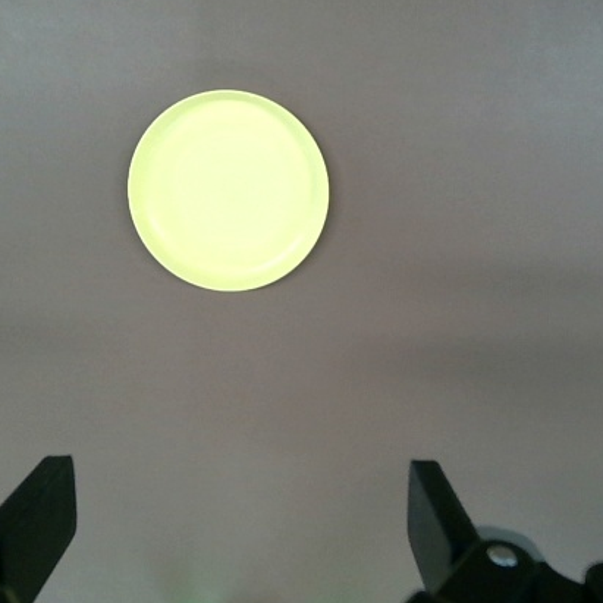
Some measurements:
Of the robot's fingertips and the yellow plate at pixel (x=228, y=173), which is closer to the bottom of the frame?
The robot's fingertips are nearer the bottom of the frame than the yellow plate at pixel (x=228, y=173).

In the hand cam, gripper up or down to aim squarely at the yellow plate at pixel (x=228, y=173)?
Up, as the camera sees it.

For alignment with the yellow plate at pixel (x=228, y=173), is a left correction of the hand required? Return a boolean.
True

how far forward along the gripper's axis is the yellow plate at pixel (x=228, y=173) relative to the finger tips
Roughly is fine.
38cm.

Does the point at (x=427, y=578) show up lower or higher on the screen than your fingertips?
In the image, the point at (x=427, y=578) appears lower than the fingertips.

